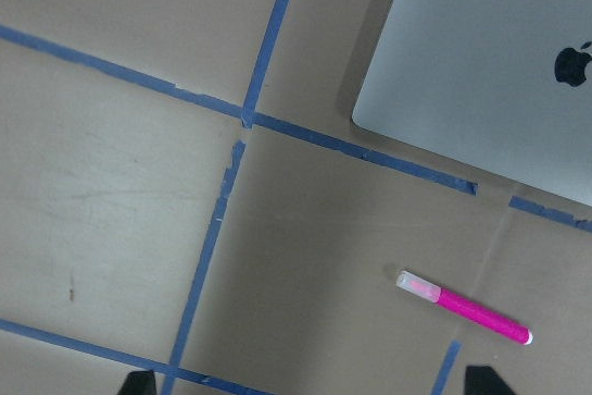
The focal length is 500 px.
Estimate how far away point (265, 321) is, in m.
0.453
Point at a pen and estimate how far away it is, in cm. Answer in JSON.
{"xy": [464, 306], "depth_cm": 44.7}
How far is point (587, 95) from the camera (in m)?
0.412
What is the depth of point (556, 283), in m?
0.454
